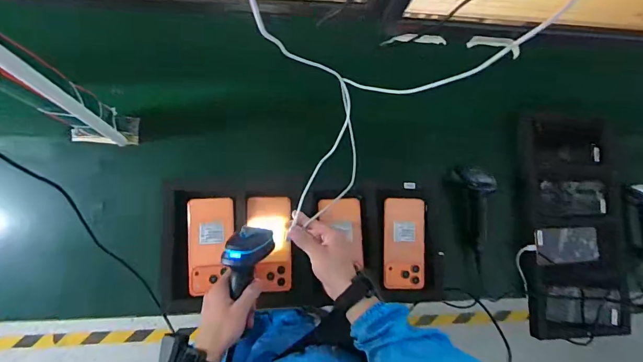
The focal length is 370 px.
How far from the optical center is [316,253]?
55.8cm

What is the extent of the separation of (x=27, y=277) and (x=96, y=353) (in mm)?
867

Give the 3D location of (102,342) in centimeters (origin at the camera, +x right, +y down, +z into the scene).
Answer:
(-82.1, 60.6, 139.7)

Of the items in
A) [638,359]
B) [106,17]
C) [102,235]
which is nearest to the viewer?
[106,17]

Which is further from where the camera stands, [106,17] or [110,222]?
[110,222]

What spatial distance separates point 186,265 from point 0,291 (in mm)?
381

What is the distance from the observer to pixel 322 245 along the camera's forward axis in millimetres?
565

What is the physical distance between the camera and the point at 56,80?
0.536 meters

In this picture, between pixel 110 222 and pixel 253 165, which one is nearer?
pixel 253 165

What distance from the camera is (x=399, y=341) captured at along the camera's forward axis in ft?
1.518

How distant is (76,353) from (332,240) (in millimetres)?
1323

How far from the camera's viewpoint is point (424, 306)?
1389 mm

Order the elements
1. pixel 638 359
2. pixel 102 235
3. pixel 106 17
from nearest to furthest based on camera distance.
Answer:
pixel 106 17, pixel 102 235, pixel 638 359

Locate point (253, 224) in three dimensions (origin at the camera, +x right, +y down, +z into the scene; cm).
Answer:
(-11.8, 7.6, 64.9)

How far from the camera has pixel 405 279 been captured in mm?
662

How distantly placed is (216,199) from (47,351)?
121.0 centimetres

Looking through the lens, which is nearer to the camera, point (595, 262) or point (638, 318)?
point (595, 262)

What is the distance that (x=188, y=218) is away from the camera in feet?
2.089

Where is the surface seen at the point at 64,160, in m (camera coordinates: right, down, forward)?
(-0.477, -0.038, 0.692)

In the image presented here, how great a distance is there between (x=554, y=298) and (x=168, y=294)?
2.459 ft

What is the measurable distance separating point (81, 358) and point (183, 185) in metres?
1.160

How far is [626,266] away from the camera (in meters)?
0.776

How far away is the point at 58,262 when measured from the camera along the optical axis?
0.717 m
